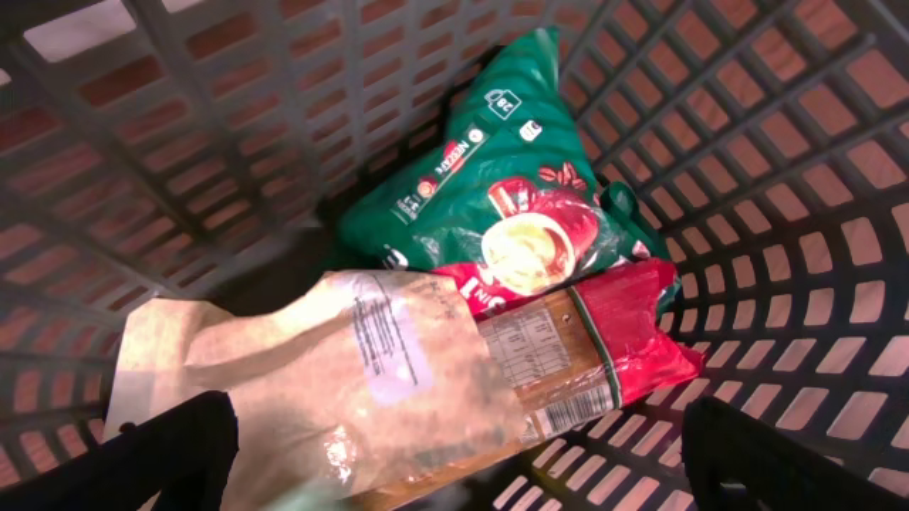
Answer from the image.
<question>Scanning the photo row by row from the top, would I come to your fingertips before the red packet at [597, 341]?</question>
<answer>nope</answer>
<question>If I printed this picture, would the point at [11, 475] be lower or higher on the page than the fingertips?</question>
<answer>lower</answer>
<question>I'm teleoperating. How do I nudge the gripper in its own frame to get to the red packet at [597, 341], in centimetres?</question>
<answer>right by 8 centimetres, down by 8 centimetres, forward by 13 centimetres</answer>
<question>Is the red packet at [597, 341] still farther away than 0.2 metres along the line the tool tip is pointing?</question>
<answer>nope</answer>
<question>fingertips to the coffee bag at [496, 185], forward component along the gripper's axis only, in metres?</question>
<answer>around 0.18 metres</answer>
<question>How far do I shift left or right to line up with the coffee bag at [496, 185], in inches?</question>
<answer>right by 1 inch</answer>
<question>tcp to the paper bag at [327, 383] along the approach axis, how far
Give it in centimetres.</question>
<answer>around 11 centimetres</answer>
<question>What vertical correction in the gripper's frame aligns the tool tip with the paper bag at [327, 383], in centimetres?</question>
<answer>down by 9 centimetres</answer>
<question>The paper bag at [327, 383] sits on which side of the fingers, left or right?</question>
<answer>left</answer>
